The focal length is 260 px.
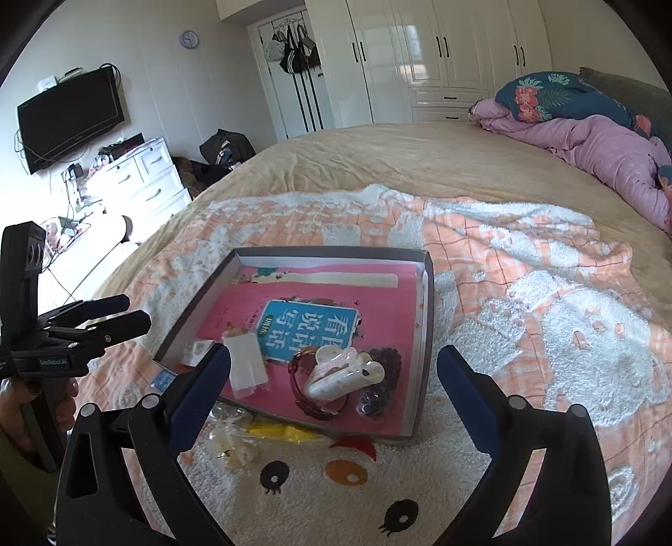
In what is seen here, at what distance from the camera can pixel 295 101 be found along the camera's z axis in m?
2.731

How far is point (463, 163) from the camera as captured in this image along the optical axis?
0.659 m

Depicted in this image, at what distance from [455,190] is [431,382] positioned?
0.448 m

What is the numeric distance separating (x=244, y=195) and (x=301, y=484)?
2.444 ft

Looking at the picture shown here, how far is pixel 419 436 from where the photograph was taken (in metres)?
0.182

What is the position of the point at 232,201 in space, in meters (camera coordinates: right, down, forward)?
(-0.296, -0.220, 0.697)

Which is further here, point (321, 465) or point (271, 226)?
point (271, 226)

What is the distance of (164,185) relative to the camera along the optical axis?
1.318 metres

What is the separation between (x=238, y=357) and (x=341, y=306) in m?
0.136

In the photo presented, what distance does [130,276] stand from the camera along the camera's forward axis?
1.607 ft

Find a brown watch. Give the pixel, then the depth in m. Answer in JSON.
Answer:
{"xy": [303, 404], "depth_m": 0.203}

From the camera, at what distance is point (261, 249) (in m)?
0.390

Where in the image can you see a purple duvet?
[605,151]

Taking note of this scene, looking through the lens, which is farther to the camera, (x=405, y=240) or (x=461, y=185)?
(x=461, y=185)

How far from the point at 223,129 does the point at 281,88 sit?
1.265 meters

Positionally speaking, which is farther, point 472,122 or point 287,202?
point 472,122

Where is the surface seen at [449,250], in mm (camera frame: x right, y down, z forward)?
(166, -37, 343)

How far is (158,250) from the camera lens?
22.04 inches

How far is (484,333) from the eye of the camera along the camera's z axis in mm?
236
